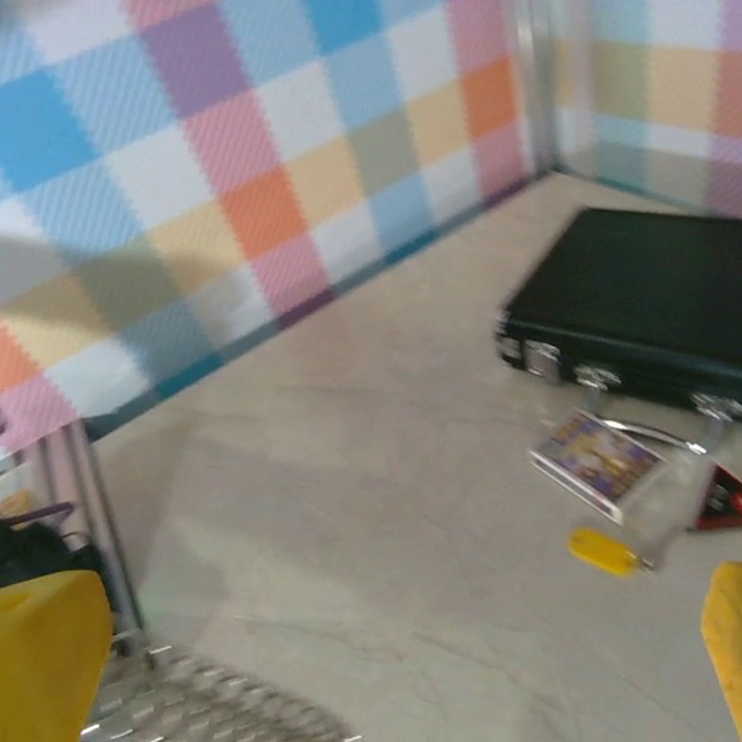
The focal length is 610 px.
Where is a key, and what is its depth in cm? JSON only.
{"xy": [602, 551], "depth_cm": 42.2}
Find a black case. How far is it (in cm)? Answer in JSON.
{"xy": [711, 302], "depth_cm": 48.6}
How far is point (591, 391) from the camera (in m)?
0.517
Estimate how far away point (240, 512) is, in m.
0.543
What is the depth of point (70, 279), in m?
0.642
